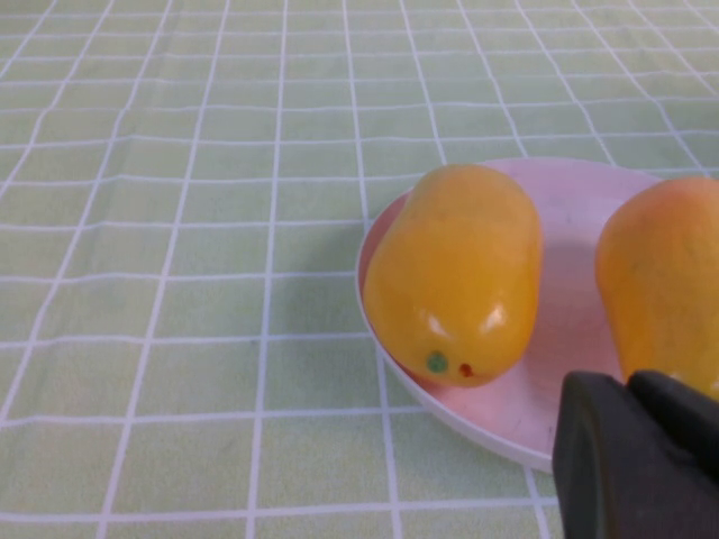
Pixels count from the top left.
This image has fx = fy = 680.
**Camera distance of the surface at (198,464)?**
242 mm.

**Estimate the camera's range to the surface at (57,469).**
That's 239 mm.

**What's the camera depth reading for the surface at (209,32)?**
I'd estimate 521 mm.

